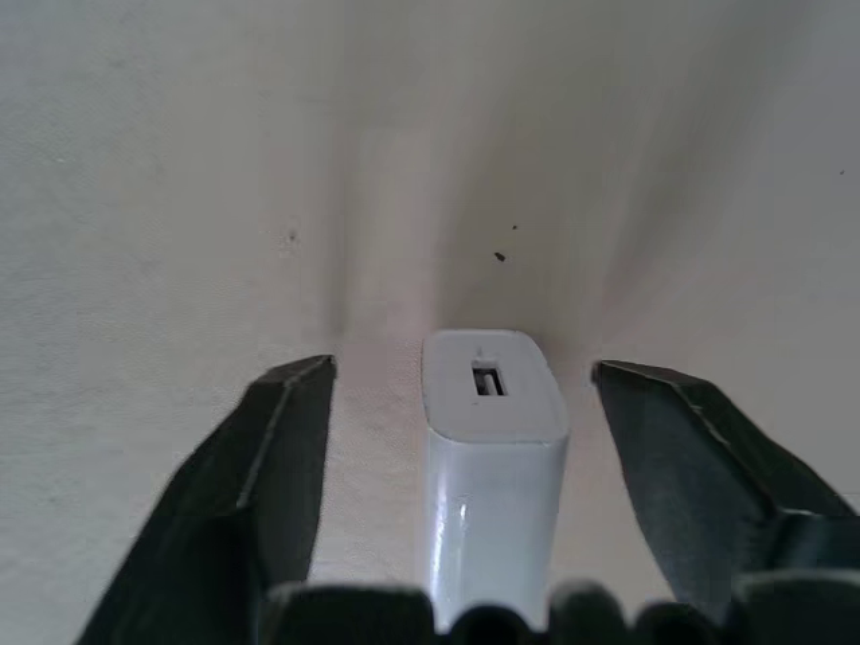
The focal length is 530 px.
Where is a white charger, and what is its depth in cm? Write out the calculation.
Location: (493, 403)
Opposite edges: (426, 480), (562, 478)
Apparent span = √((562 - 426)² + (480 - 478)²) = 136 px
Actual span ≈ 2.2 cm
Depth = focal length × actual span / apparent span = 530 × 2.2 / 136 = 8.6 cm
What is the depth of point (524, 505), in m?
0.087
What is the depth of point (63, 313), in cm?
10.8
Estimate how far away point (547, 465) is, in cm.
8.3
